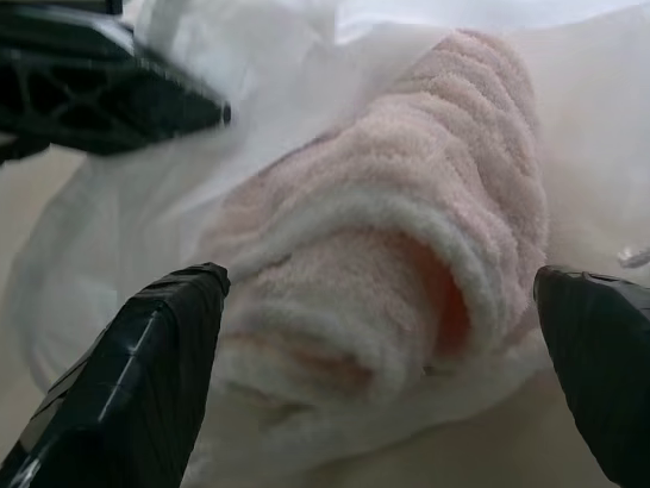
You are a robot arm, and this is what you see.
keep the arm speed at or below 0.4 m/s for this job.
Who's closer to the camera, the towel at column 406, row 257 or the spot at pixel column 511, row 119?

towel at column 406, row 257

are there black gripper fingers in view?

yes, black gripper fingers reach in from the edges.

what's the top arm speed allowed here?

the arm can go up to 0.4 m/s.

How far does the camera sit from the spot at pixel column 206, row 366? In centimeters, please. Round it. Number only.

8

What's the spatial distance between the towel at column 406, row 257 and the spot at pixel column 322, row 426? In centimeters, please. Round it. Number only.

4

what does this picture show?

a rolled-up pale pink fluffy towel lies on thin white plastic, with black gripper parts around it.

